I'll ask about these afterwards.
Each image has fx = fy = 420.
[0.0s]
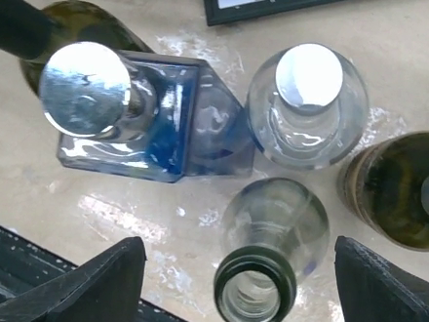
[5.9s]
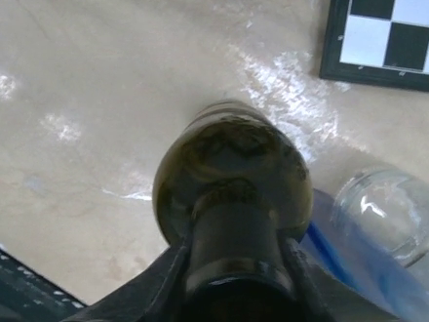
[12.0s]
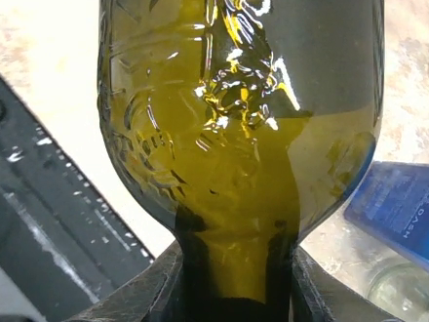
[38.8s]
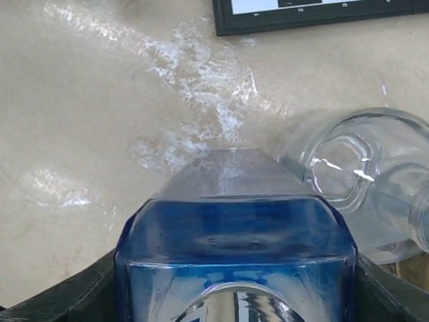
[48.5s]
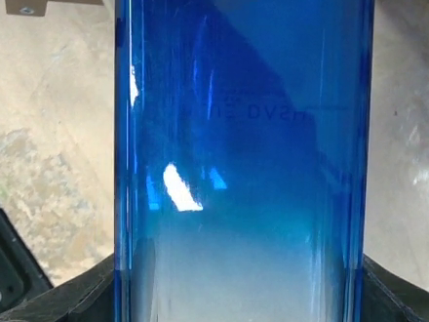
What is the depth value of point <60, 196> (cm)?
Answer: 35.5cm.
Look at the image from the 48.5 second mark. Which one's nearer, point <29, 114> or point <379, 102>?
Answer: Point <379, 102>.
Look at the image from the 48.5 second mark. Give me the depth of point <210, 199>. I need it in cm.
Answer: 9.8cm.
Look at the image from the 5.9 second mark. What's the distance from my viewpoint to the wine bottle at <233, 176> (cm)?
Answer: 17.2cm.
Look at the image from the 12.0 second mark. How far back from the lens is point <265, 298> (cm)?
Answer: 10.5cm.
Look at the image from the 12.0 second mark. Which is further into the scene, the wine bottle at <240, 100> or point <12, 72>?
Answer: Point <12, 72>.
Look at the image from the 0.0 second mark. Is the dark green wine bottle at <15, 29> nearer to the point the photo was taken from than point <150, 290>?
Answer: Yep.
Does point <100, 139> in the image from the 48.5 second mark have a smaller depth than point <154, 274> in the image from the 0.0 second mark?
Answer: Yep.
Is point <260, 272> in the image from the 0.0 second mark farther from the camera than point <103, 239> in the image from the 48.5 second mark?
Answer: Nope.
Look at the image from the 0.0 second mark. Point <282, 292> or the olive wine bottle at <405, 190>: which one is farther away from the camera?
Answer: The olive wine bottle at <405, 190>.
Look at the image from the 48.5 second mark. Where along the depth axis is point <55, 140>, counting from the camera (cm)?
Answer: 35.4cm.
